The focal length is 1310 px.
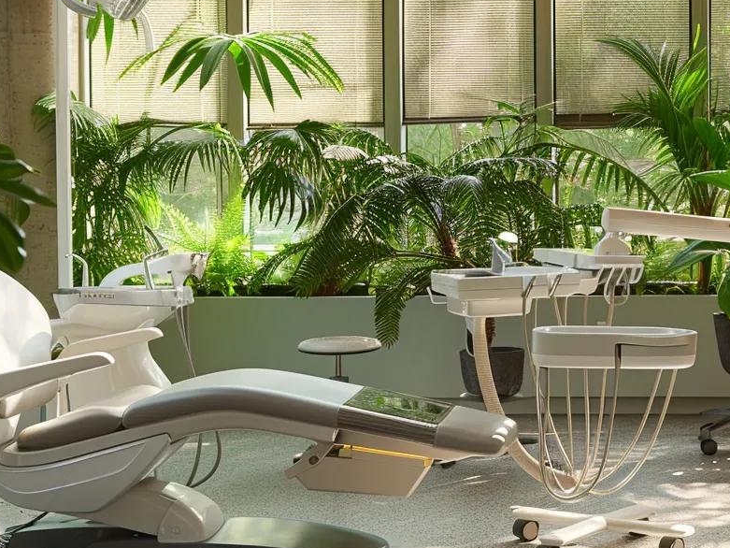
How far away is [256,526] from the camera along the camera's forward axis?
3.45 m

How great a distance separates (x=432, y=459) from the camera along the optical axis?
10.7 feet

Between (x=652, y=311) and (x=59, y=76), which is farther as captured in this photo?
(x=652, y=311)

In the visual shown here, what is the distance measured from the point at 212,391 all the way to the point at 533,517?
969 mm

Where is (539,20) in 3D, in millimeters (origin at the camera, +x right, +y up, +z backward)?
(846, 1228, -6316)

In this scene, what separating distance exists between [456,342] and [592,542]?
2.34m

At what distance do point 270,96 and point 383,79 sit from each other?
30.5 inches

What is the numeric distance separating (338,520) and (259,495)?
0.49 m

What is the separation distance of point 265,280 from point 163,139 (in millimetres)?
815

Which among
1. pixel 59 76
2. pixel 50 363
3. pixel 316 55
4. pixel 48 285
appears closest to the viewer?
pixel 50 363

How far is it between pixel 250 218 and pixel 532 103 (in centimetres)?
147

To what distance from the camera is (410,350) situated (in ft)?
19.3

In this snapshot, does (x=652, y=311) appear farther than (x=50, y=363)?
Yes

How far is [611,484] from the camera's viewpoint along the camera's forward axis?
430cm

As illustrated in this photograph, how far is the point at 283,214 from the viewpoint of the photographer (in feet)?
20.7

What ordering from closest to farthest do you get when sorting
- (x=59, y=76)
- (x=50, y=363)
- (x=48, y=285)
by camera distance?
(x=50, y=363), (x=59, y=76), (x=48, y=285)

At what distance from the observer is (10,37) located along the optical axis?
5.08 m

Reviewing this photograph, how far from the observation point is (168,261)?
3834mm

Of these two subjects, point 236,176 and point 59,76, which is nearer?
point 59,76

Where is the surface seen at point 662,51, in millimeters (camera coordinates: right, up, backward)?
(1375, 1027, -6033)

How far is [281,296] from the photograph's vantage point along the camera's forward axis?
5.99 meters

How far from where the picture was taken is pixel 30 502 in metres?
3.31

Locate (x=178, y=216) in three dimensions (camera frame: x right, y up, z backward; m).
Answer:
(-0.91, 0.28, -6.37)
